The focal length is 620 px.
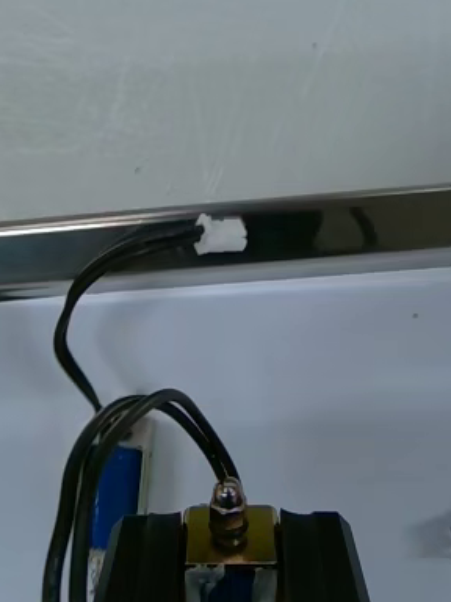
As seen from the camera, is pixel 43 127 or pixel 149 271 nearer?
pixel 149 271

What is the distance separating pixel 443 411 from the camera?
0.16 metres

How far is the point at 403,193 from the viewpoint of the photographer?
0.371 feet

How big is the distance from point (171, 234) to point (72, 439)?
72 mm

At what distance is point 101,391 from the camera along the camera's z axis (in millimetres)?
155

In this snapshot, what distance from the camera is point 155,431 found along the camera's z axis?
0.16 m

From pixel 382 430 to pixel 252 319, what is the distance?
0.04 m

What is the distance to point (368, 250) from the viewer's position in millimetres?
117

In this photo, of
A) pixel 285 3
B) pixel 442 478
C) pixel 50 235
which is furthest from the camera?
pixel 442 478

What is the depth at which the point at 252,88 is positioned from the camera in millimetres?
138

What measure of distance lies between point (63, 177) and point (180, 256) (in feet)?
0.15

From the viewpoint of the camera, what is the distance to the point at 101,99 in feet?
0.45

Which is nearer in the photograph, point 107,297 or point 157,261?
point 157,261

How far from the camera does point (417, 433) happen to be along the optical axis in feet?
0.52

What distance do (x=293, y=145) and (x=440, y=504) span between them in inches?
3.95

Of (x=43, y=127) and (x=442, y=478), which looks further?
(x=442, y=478)

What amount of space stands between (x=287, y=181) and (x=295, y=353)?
4.2 cm

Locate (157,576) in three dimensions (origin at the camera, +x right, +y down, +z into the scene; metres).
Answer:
(-0.010, 0.039, 0.091)

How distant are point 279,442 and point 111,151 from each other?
0.08m

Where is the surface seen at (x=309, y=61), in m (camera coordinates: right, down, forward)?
(0.019, -0.055, 0.137)

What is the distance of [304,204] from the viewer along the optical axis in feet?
0.37

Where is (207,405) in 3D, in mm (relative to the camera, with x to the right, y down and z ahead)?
(-4, 26, 156)

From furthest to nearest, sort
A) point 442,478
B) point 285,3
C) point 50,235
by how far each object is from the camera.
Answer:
point 442,478
point 285,3
point 50,235
